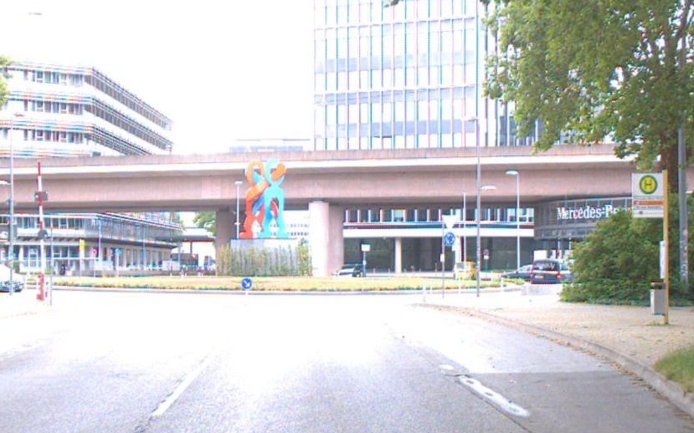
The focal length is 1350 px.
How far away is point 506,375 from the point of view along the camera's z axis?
2042 cm

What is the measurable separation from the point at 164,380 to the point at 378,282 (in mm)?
61782

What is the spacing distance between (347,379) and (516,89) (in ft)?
114

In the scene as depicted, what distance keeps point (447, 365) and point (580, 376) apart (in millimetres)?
3091

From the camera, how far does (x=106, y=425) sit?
13.1 meters

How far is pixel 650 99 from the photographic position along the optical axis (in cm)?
4292

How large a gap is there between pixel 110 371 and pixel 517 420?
26.0ft

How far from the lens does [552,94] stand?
54.6 meters

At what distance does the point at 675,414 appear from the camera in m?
14.7

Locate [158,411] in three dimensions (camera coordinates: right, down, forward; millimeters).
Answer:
(-1978, 1959, 14116)

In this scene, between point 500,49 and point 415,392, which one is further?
point 500,49

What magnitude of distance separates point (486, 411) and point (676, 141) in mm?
39661

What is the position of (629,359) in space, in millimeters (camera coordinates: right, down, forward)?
(4499, 2166, 21465)

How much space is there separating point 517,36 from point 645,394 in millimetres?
33703

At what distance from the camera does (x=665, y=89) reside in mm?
43040

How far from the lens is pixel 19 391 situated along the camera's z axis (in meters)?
17.1

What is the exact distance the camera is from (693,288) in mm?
51238

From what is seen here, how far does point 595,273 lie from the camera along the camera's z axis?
53513mm

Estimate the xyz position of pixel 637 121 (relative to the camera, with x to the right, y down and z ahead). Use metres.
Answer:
(9.15, -2.84, 42.84)
